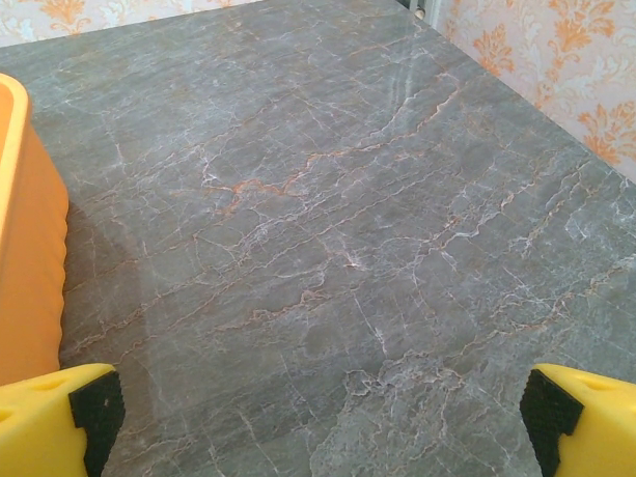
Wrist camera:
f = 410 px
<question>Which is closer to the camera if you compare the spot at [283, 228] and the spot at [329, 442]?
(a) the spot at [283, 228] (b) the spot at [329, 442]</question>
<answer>b</answer>
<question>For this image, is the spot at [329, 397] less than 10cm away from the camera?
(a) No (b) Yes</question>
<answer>a</answer>
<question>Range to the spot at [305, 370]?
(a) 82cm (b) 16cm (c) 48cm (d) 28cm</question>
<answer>b</answer>
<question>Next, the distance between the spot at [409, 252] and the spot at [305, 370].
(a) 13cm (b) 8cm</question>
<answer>b</answer>
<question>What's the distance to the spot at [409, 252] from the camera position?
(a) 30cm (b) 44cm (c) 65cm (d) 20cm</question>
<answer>d</answer>
